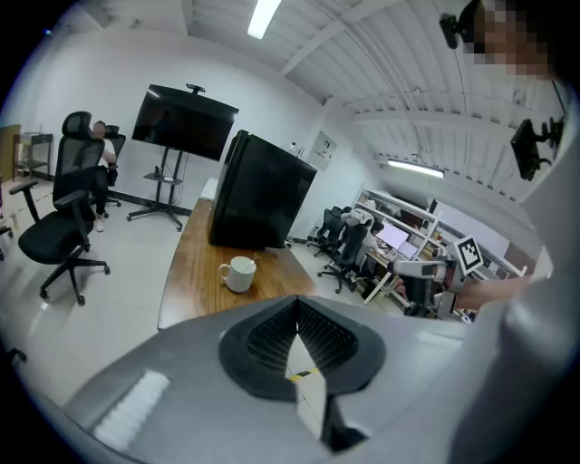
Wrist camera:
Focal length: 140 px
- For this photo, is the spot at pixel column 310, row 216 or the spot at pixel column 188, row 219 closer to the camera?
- The spot at pixel column 188, row 219.
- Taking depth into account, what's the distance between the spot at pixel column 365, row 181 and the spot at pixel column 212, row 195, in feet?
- 11.6 feet.
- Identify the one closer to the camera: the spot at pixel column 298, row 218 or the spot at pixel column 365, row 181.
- The spot at pixel column 298, row 218.
